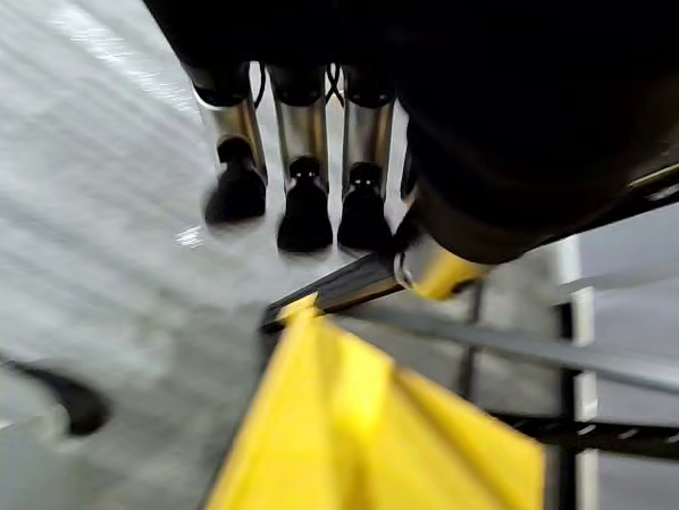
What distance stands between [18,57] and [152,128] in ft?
0.680

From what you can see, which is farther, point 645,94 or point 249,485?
point 249,485

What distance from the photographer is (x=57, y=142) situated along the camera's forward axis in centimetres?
52.2

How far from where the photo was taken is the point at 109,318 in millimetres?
482

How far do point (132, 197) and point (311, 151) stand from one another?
52.7 cm

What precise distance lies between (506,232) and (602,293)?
46.90 inches

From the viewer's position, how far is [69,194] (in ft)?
1.666

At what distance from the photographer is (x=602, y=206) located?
0.061 metres

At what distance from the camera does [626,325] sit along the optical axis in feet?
2.935

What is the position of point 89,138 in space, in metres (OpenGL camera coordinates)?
(-0.386, 0.181, -0.547)

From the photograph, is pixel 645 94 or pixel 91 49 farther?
pixel 91 49

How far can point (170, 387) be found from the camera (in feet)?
1.606

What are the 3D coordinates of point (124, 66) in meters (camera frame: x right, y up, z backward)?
(-0.376, 0.330, -0.619)

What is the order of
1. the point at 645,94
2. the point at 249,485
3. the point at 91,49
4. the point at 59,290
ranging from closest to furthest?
the point at 645,94
the point at 249,485
the point at 59,290
the point at 91,49

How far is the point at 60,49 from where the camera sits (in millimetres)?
578

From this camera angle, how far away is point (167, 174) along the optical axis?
589mm

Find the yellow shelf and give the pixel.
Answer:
(352,435)

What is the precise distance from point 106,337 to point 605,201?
0.561 meters
